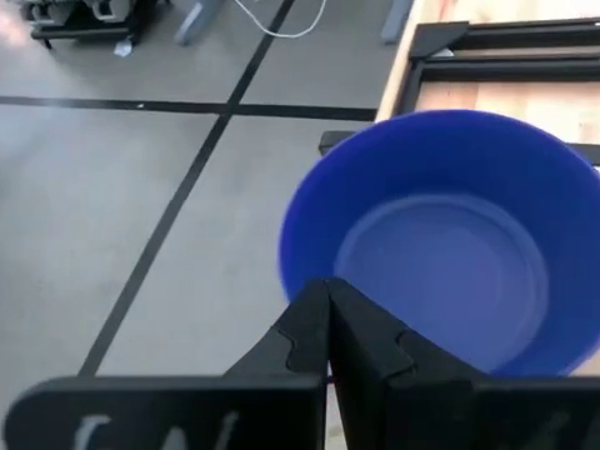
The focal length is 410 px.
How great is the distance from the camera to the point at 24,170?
2.12 metres

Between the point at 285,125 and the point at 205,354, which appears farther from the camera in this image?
the point at 285,125

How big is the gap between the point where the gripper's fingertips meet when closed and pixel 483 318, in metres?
0.09

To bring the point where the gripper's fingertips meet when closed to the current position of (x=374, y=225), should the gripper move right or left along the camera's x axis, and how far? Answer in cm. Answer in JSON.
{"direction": "right", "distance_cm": 2.7}

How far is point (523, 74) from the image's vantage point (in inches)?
17.12

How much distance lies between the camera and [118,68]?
2.42 metres

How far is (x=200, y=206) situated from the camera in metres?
1.65

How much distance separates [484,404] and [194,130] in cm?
200.3

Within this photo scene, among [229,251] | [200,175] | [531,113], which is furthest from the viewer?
[200,175]

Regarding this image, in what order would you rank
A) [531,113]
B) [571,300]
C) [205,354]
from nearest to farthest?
[571,300], [531,113], [205,354]

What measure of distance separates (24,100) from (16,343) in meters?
1.76

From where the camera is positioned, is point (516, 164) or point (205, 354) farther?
point (205, 354)

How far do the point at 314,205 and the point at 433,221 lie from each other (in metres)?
0.06

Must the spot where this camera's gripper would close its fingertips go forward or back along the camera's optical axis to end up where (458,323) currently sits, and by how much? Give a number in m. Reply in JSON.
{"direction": "forward", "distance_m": 0.061}

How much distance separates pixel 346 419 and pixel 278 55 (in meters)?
2.17

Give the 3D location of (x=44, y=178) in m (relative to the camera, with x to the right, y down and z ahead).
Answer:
(-1.312, -0.240, 2.038)

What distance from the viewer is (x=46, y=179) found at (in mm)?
2025

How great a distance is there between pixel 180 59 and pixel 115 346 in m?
1.63

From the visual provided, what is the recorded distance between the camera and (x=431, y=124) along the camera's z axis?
0.576 ft

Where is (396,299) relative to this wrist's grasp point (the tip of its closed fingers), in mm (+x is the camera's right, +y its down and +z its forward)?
(35, 13, 70)

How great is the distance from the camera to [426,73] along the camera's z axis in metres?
0.47

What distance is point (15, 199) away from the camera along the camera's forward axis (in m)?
2.01

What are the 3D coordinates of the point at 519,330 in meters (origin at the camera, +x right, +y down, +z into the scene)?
(0.089, 0.043, 0.164)

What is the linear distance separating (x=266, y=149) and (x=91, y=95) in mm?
1317

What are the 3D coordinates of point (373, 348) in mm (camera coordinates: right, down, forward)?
(12, 20, 67)

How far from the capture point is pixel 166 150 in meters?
1.89

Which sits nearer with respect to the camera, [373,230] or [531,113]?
[373,230]
